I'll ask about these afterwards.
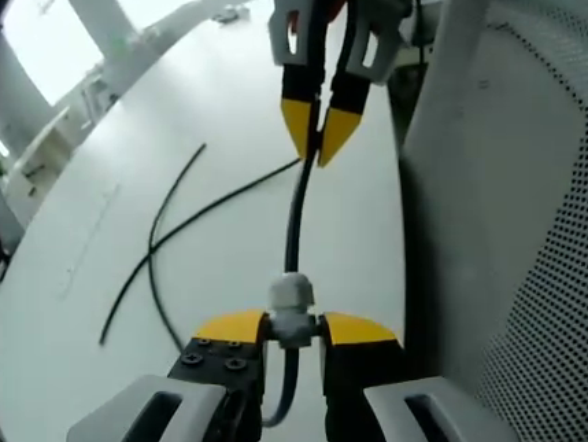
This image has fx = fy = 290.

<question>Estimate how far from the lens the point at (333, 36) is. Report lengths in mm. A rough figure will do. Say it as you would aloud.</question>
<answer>Six hundred three millimetres</answer>
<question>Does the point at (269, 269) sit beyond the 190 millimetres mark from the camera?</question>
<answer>Yes</answer>
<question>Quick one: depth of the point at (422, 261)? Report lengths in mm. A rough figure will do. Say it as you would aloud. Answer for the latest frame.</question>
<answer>Two hundred fifty-four millimetres</answer>
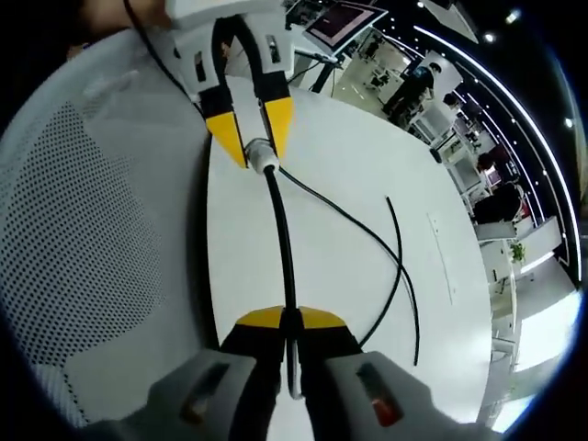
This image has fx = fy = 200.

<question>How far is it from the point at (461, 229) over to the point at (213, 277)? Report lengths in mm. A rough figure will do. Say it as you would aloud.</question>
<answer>Eight hundred seventy millimetres</answer>
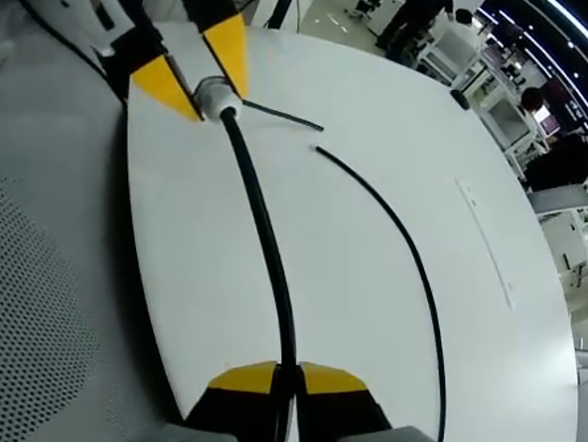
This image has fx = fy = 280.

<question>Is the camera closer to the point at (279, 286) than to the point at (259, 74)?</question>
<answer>Yes</answer>
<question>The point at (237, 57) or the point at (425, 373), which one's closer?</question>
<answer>The point at (237, 57)</answer>
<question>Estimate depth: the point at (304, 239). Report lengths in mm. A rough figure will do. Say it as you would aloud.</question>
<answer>Two hundred eighty-nine millimetres</answer>
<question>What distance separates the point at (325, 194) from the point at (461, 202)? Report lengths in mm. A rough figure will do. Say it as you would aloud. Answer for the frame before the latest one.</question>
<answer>Nine hundred five millimetres</answer>
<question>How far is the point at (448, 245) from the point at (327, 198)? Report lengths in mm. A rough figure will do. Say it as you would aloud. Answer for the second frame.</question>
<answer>Four hundred seventy millimetres</answer>
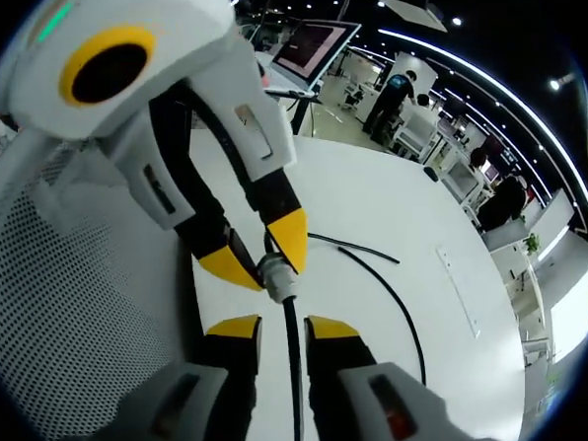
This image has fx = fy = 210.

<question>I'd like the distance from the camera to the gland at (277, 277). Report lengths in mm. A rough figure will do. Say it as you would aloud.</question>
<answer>One hundred eleven millimetres</answer>
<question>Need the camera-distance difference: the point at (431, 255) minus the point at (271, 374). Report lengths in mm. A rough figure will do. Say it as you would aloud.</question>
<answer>Two hundred fifty-five millimetres</answer>
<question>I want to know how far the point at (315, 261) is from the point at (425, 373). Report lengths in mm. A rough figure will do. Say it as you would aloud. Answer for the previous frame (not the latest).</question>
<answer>One hundred ninety-four millimetres</answer>
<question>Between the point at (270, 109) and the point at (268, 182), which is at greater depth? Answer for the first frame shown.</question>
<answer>The point at (270, 109)</answer>
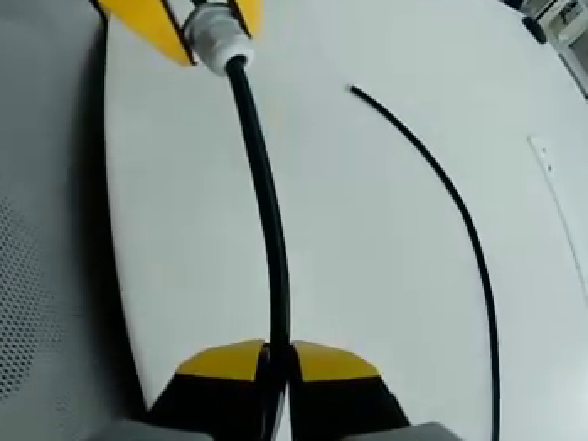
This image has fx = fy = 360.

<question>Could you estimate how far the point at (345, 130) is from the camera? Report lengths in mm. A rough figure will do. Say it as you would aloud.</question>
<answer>Three hundred seventeen millimetres</answer>
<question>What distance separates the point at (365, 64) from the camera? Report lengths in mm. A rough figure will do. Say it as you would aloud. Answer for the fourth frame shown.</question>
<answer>Four thousand thirty-two millimetres</answer>
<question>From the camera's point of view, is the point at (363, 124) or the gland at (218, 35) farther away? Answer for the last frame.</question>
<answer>The point at (363, 124)</answer>
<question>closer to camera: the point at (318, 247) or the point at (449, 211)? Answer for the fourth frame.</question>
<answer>The point at (318, 247)</answer>
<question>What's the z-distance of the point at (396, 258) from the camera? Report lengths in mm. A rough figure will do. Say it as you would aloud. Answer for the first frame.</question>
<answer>Two hundred fifty-seven millimetres</answer>
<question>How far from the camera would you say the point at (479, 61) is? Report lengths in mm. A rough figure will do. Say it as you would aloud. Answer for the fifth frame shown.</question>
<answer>Four hundred ninety-two millimetres</answer>
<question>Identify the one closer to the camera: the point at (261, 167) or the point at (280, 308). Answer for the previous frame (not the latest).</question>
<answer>The point at (261, 167)</answer>
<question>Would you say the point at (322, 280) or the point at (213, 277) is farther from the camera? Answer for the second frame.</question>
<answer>The point at (322, 280)</answer>
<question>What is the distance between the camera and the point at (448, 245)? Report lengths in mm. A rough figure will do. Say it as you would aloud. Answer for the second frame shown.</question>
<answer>Four hundred seventy-two millimetres</answer>
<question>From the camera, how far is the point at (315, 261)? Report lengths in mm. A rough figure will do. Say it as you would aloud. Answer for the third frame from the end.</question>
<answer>Two hundred eighty-one millimetres</answer>
